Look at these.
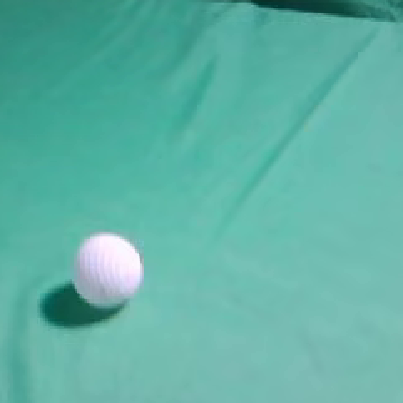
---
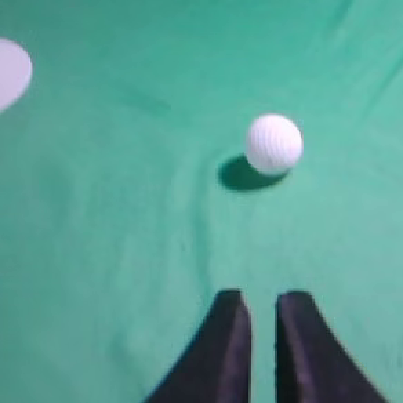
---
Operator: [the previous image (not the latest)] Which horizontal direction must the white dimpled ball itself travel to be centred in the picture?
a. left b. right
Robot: b.
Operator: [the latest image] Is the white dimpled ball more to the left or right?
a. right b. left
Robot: a.
